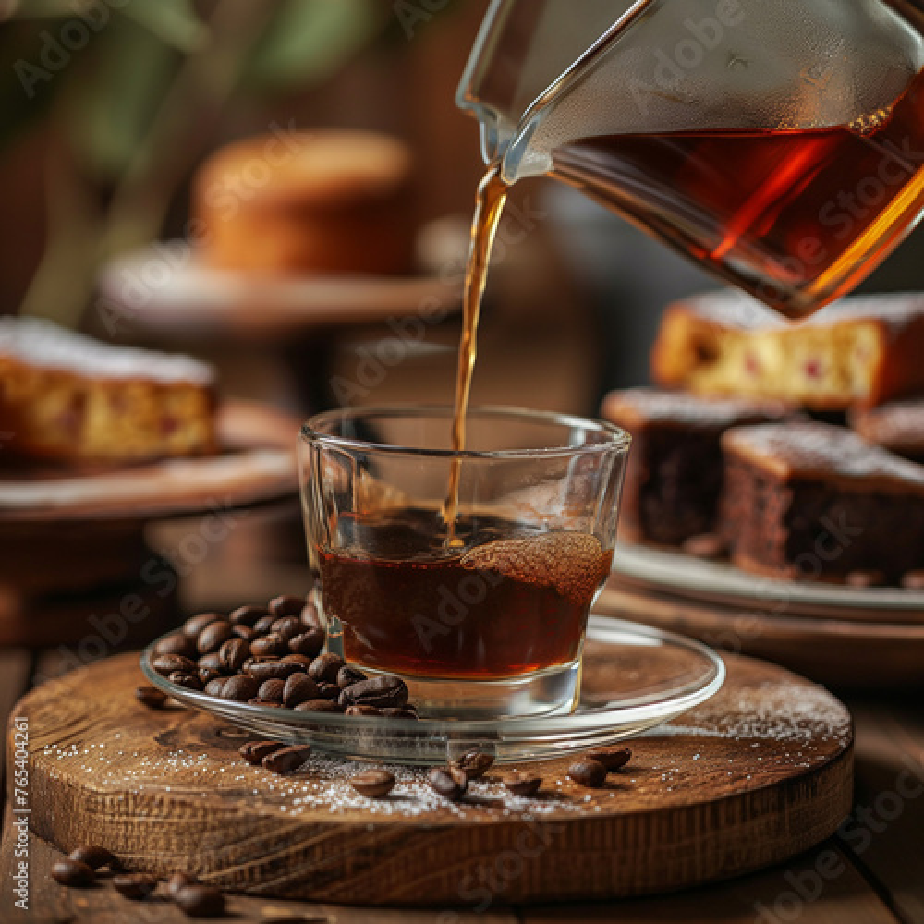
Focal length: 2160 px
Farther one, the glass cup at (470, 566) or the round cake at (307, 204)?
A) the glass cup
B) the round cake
B
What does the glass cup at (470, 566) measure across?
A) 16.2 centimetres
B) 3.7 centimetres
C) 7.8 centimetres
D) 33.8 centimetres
C
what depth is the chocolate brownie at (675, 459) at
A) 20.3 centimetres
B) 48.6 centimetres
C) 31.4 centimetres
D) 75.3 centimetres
D
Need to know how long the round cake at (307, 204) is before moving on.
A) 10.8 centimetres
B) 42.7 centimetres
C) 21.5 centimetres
A
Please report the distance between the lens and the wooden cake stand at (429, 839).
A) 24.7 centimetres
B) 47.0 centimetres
B
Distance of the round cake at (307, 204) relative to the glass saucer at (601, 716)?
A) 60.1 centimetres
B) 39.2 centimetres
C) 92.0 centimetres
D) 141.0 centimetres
A
